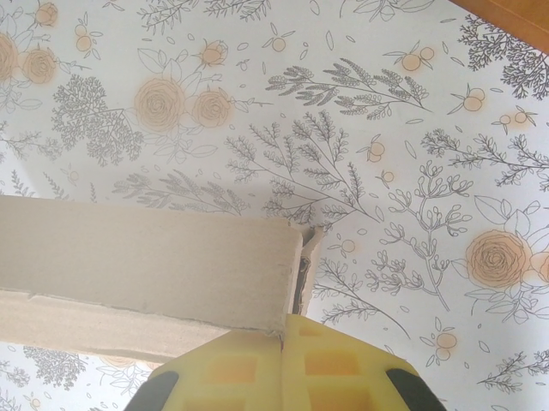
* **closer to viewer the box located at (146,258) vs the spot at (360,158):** The box located at (146,258)
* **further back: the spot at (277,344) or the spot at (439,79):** The spot at (439,79)
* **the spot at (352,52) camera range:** 0.225 meters
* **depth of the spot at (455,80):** 0.216 meters
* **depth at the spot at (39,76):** 0.263 meters
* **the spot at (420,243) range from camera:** 0.228 meters
